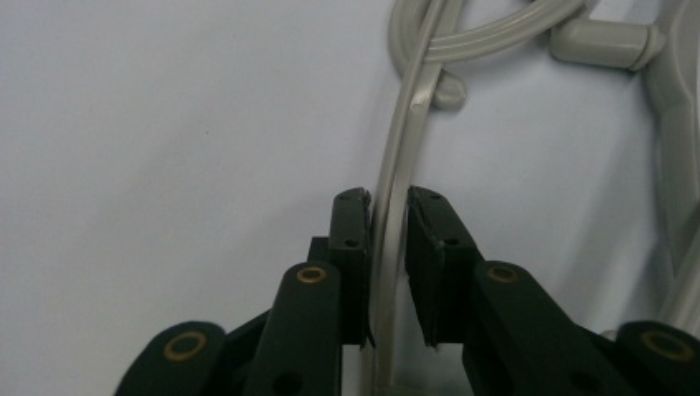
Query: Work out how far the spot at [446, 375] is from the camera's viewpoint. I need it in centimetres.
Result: 10.5 cm.
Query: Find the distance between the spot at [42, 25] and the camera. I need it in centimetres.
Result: 13.9 cm.
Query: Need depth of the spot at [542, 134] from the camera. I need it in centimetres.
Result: 11.6 cm.
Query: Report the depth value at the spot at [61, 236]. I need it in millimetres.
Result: 120 mm.
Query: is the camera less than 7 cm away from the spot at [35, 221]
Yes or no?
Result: No.
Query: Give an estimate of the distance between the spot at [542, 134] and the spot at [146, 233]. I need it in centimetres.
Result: 13.4 cm.
